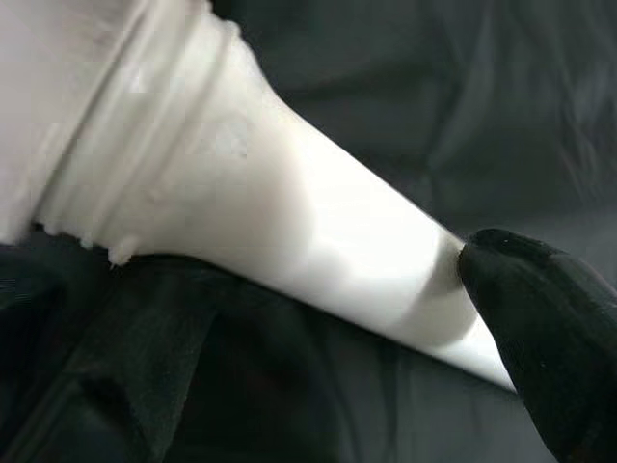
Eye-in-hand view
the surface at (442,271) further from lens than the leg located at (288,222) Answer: yes
